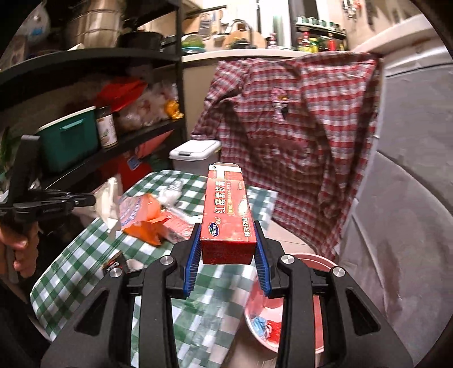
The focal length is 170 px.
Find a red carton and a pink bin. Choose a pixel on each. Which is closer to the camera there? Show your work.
Red carton: pixel (226, 215), depth ≈ 11.5 cm
Pink bin: pixel (272, 314), depth ≈ 45.0 cm
Depths: 11.5 < 45.0
Closer: red carton
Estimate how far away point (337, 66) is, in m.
0.359
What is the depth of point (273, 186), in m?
0.837
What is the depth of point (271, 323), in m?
0.385
